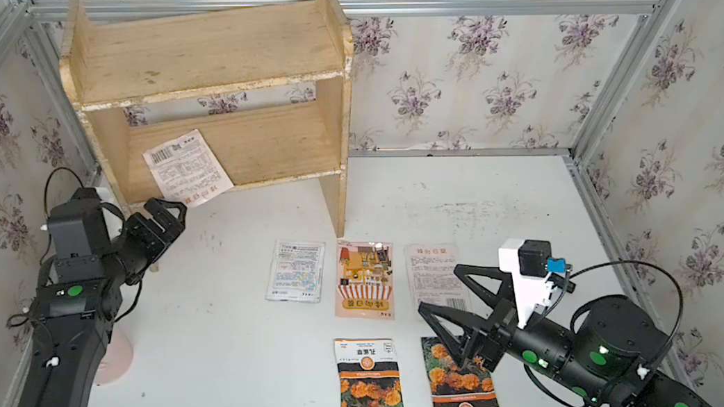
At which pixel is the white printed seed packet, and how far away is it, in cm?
(297, 267), 102.2 cm
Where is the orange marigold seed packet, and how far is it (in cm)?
(372, 405), 84.6 cm
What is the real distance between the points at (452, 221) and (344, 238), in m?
0.24
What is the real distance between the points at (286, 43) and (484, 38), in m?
0.48
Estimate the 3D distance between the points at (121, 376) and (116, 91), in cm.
49.1
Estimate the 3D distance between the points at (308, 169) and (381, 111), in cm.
35.7
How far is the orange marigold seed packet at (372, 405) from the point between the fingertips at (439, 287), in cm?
32.9
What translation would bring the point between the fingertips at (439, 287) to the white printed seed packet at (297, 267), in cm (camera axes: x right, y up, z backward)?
-19.4, -2.7, -39.7
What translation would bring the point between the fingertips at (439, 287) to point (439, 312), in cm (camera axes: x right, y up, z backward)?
-1.3, -1.9, 5.5
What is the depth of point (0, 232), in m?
0.92
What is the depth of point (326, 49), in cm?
78.2
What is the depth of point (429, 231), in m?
1.09
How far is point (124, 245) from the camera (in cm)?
68.0
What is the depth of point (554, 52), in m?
1.08
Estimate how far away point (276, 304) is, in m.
0.98
